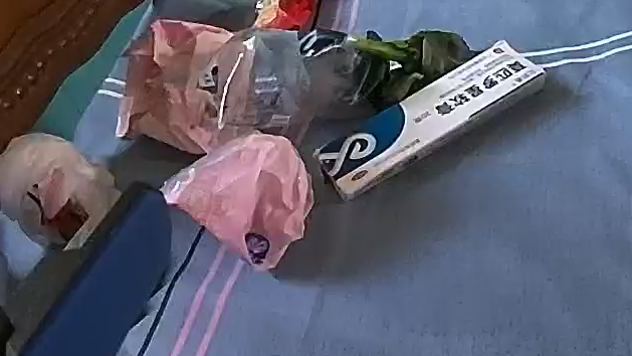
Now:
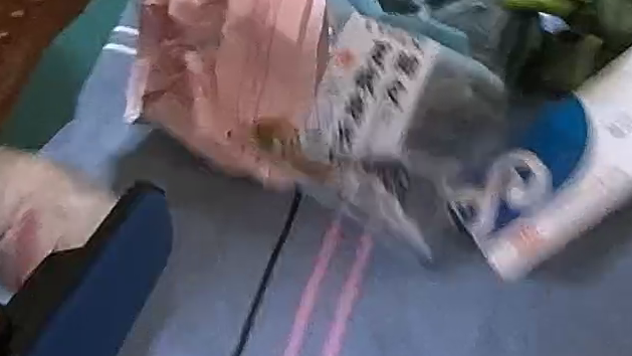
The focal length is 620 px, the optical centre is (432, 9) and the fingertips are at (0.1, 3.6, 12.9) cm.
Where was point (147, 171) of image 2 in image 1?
[136, 172]
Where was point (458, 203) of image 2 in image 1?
[325, 162]
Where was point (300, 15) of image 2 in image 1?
[239, 58]
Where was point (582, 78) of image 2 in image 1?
[406, 95]
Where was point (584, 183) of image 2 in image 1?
[397, 148]
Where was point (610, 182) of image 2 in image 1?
[412, 147]
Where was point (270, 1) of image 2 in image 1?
[220, 49]
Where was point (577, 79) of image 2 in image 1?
[402, 95]
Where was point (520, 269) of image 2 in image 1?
[354, 192]
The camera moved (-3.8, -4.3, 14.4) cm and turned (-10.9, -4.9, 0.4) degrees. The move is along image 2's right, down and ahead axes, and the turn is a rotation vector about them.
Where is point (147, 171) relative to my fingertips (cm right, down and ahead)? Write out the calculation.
Match in image 1: (136, 172)
Lens distortion: large, but it has little effect on this depth
With the camera's turn undone = (136, 172) rotated by (10.9, 4.9, -0.4) degrees = (207, 49)
Disparity in y = 49 − 171 = -122 px
Pixels from centre = 49 − 9 = 40 px
Depth = (focal length × move down − pixels from centre × move ahead) ÷ disparity = (620 × (-4.3) − 40 × 14.4) ÷ (-122) = (-2666 − 576) ÷ (-122) = -3242 ÷ (-122) = 26.6 cm
Right of the camera ≈ -13.6 cm
Down from the camera ≈ 7.7 cm
From the fingertips = (right, down, depth) − fingertips = (-13.6, 7.7, 26.6) − (0.1, 3.6, 12.9) = (-13.7, 4.1, 13.7) cm
Between the fingers? no
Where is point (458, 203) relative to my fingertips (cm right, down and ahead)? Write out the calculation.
Match in image 1: (325, 162)
Lens distortion: small
With the camera's turn undone = (325, 162) rotated by (10.9, 4.9, -0.4) degrees = (382, 41)
Disparity in y = 41 − 203 = -162 px
Pixels from centre = 41 − 9 = 32 px
Depth = (focal length × move down − pixels from centre × move ahead) ÷ disparity = (620 × (-4.3) − 32 × 14.4) ÷ (-162) = (-2666 − 460.8) ÷ (-162) = -3126.8 ÷ (-162) = 19.3 cm
Right of the camera ≈ 0.9 cm
Down from the camera ≈ 6.3 cm
From the fingertips = (right, down, depth) − fingertips = (0.9, 6.3, 19.3) − (0.1, 3.6, 12.9) = (0.8, 2.7, 6.4) cm
Between the fingers? no
